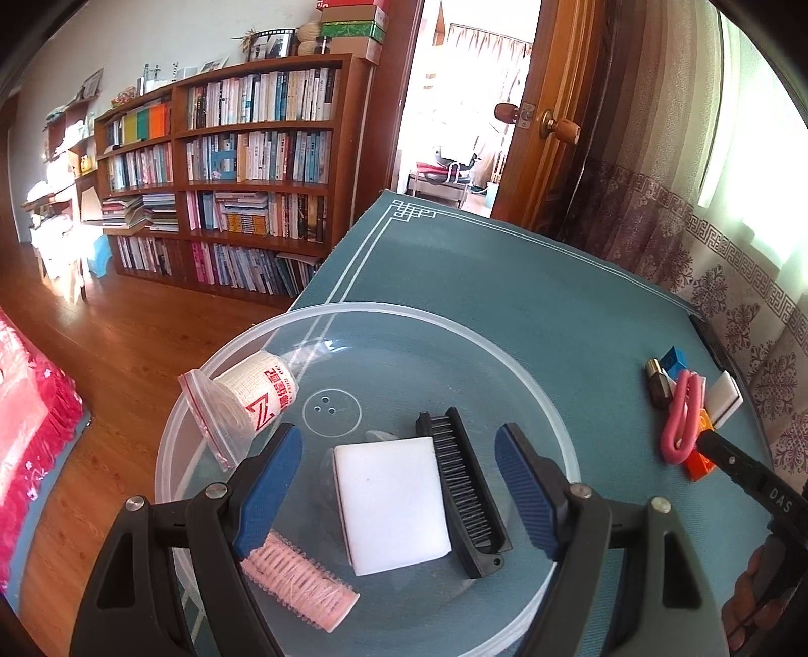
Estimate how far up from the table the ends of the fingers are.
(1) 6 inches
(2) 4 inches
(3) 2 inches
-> 3
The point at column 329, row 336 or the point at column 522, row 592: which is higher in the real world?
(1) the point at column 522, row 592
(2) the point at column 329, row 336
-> 2
